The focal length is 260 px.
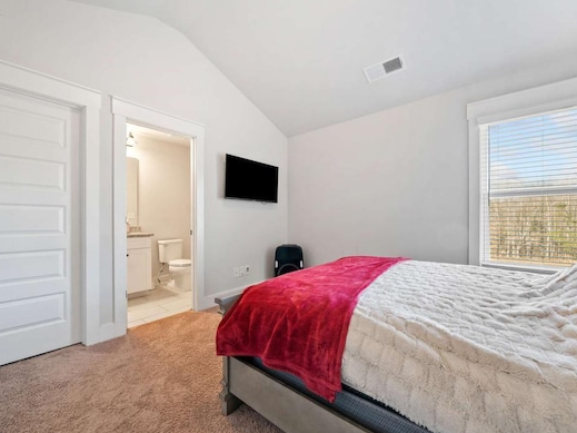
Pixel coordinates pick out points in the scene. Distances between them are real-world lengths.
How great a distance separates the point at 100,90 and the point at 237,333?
8.00ft

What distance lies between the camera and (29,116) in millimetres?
2045

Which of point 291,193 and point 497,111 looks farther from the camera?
point 291,193

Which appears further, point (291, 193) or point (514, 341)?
point (291, 193)

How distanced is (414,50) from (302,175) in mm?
2031

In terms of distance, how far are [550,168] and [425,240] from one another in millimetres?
1229

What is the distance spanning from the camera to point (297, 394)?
3.70 feet

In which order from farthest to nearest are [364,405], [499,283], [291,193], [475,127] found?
[291,193] > [475,127] > [499,283] > [364,405]

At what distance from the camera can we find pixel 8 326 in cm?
194

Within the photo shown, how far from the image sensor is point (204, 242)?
3082 millimetres

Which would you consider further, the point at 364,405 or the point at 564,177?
the point at 564,177

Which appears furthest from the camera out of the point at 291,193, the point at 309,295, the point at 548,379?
the point at 291,193

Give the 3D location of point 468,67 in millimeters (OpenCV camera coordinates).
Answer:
(1729, -1429, 2499)

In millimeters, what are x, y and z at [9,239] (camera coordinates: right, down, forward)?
(-2098, 177, 1960)

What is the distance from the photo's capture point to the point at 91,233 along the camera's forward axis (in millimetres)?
2255

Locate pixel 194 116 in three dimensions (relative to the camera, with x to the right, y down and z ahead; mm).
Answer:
(-1083, -1144, 2993)

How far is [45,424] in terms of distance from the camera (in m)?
1.37

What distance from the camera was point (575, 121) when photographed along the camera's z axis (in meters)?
2.22

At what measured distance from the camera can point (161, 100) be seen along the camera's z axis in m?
2.72

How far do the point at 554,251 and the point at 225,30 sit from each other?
3818 mm

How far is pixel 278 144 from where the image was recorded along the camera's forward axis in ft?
13.4

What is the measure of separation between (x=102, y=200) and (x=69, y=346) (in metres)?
1.26

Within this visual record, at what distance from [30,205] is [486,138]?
13.4ft
